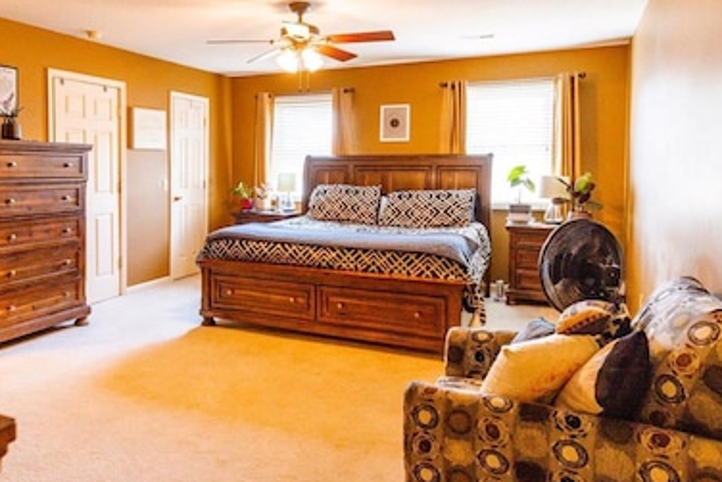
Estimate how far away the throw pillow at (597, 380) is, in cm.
150.4
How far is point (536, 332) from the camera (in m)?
2.27
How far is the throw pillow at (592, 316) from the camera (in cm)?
192.3
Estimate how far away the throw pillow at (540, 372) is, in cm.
167.0
